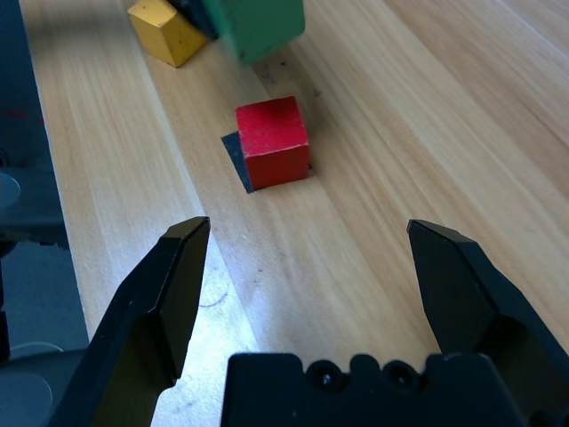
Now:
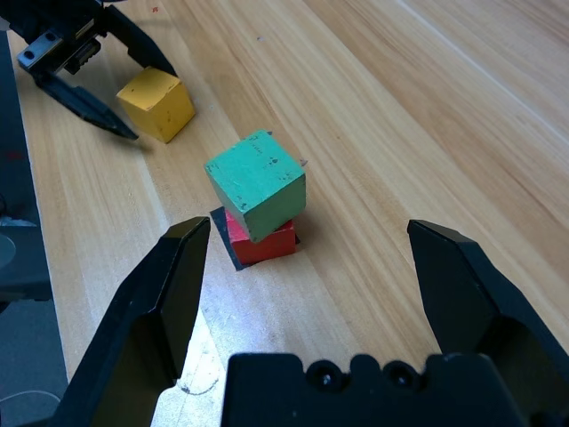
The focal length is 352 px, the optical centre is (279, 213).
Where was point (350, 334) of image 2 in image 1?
[360, 254]
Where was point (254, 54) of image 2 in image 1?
out of view
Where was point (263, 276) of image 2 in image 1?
[274, 199]
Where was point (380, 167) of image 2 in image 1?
[396, 99]
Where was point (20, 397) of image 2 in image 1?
[26, 346]
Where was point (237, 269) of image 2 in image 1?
[248, 191]
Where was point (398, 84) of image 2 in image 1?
[417, 19]
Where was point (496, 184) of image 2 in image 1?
[513, 118]
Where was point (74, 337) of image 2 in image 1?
[84, 251]
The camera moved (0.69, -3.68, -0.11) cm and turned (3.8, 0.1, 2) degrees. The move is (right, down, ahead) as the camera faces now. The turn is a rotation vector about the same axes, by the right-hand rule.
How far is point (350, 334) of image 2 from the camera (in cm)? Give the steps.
In image 1: (360, 254)
Lens distortion: small
Corrected for the turn = (360, 254) rotated by (-3.8, -0.1, -2) degrees = (362, 275)
Shift in y = 275 - 334 = -59 px
Pixels from centre = 275 - 213 = 62 px
Depth = (focal length · move down - pixels from centre · move ahead) / shift = (352 · (-3.68) - 62 · (-0.11)) / (-59) = (-1295.36 - (-6.82)) / (-59) = -1288.54 / (-59) = 21.8 cm
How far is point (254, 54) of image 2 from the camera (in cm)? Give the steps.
In image 1: out of view, so can't triangulate
Depth by eye ≈ 35.6 cm
